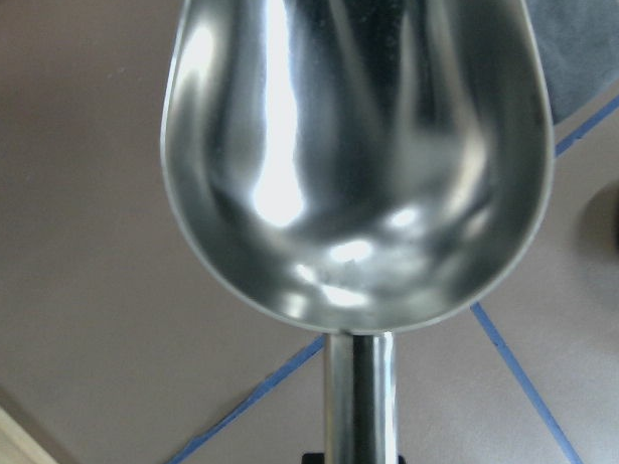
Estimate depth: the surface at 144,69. 33.6 centimeters
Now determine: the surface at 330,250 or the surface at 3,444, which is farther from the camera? the surface at 3,444
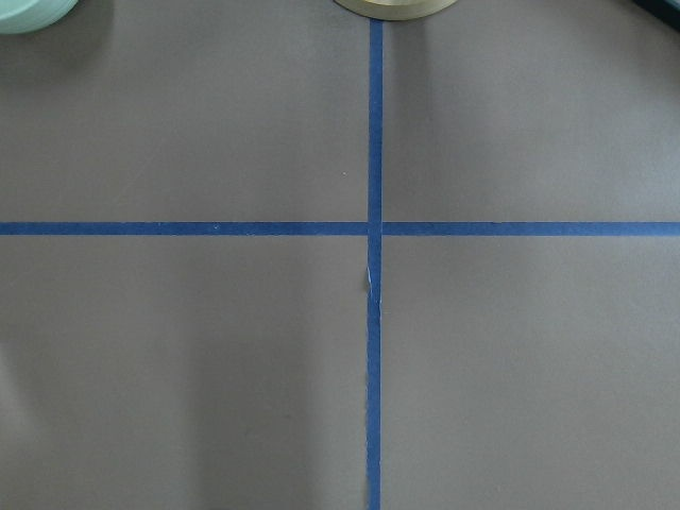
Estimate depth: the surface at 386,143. 36.7 centimeters
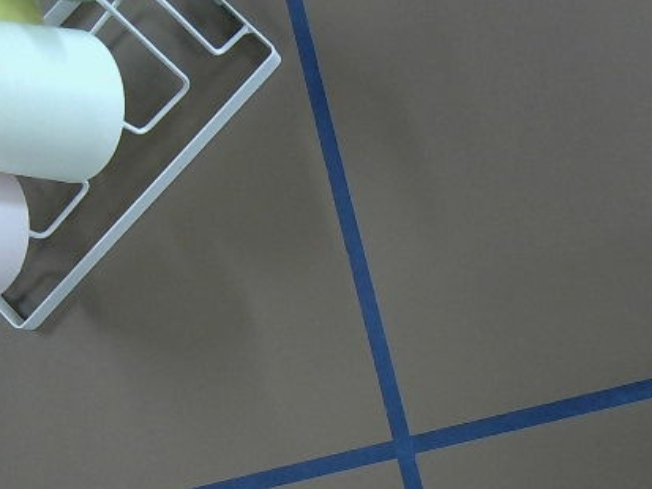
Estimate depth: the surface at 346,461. 40.0 centimeters
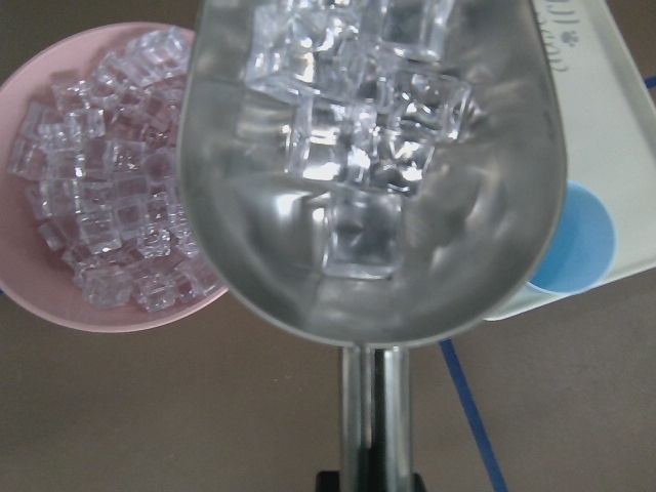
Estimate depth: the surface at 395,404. 10.7 centimeters
